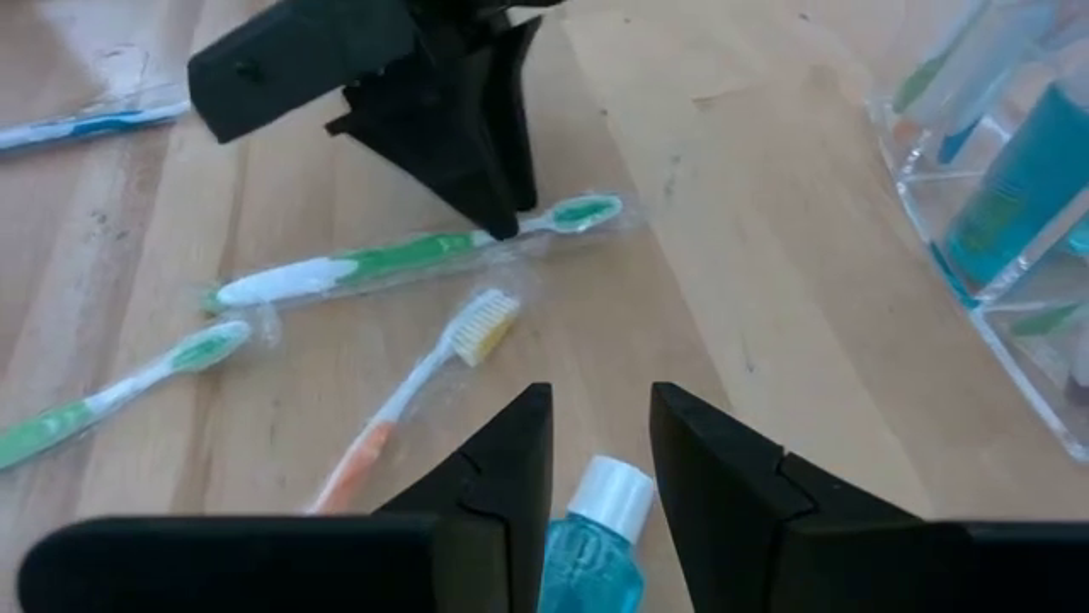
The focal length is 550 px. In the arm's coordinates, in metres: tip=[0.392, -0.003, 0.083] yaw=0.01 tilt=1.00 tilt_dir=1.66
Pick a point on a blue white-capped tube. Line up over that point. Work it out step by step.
Blue white-capped tube: pixel (594, 528)
Where the gripper would land: (610, 501)
Gap right in the image ≈ -0.005 m
Gap up in the image ≈ -0.007 m
Image right, in the arm's axes = (cos(yaw), sin(yaw)) = (cos(0.01), sin(0.01)) = (1.000, 0.010)
Image up, in the arm's axes = (-sin(yaw), cos(yaw)) = (-0.010, 1.000)
Move = gap right × image right + gap up × image up = -0.005 × (1.000, 0.010) + (-0.007) × (-0.010, 1.000) = (-0.005, -0.007) m
New position = tip + move = (0.392, -0.003) + (-0.005, -0.007) = (0.387, -0.010) m
Distance to move = √((-0.005)² + (-0.007)²) = 0.009 m
Lined up before the move (within 0.02 m)? 0.009 < 0.02, so yes
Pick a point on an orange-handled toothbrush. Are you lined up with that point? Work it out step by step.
Orange-handled toothbrush: pixel (409, 395)
Where the gripper would land: (610, 501)
Gap right in the image ≈ -0.072 m
Gap up in the image ≈ 0.046 m
Image right, in the arm's axes = (cos(yaw), sin(yaw)) = (cos(0.01), sin(0.01)) = (1.000, 0.010)
Image up, in the arm's axes = (-sin(yaw), cos(yaw)) = (-0.010, 1.000)
Move = gap right × image right + gap up × image up = -0.072 × (1.000, 0.010) + 0.046 × (-0.010, 1.000) = (-0.072, 0.045) m
New position = tip + move = (0.392, -0.003) + (-0.072, 0.045) = (0.320, 0.042) m
Distance to move = √((-0.072)² + 0.045²) = 0.085 m
Lined up (within 0.02 m)? 0.085 ≥ 0.02, so no
